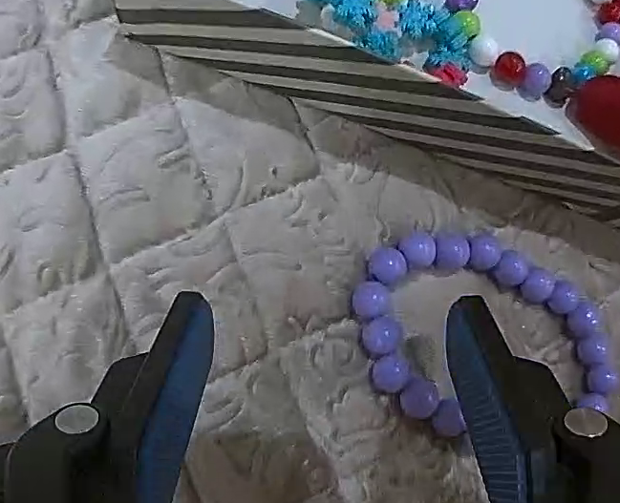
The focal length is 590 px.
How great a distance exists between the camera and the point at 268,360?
0.139 m

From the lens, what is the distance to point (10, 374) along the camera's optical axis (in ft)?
0.416

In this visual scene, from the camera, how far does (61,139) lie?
14.4 cm

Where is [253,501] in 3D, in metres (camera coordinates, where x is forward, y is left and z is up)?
(0.129, 0.013, -0.059)

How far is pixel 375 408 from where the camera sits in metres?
0.140

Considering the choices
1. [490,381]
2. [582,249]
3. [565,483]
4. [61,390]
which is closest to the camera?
[565,483]

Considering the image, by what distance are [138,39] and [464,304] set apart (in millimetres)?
113

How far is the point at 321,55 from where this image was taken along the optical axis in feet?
0.421

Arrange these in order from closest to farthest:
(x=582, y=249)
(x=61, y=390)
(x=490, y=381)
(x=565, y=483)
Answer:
(x=565, y=483) < (x=490, y=381) < (x=61, y=390) < (x=582, y=249)

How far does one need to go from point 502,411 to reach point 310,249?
74mm

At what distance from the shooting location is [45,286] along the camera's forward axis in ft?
0.439

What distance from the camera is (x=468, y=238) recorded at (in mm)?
152

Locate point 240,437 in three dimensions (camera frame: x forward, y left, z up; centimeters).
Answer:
(13.3, 1.6, -4.4)

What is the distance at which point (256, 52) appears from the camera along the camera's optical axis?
137mm

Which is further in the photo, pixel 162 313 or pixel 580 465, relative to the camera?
pixel 162 313

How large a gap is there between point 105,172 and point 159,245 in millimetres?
24

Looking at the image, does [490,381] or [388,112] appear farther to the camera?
[388,112]

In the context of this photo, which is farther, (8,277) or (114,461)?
(8,277)

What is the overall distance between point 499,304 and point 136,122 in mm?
108

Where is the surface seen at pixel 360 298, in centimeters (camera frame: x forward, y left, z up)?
(14.2, -1.2, -1.1)

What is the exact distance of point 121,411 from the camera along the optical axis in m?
0.084

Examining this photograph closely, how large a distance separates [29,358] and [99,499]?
0.070m

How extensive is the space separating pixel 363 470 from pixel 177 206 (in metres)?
0.079
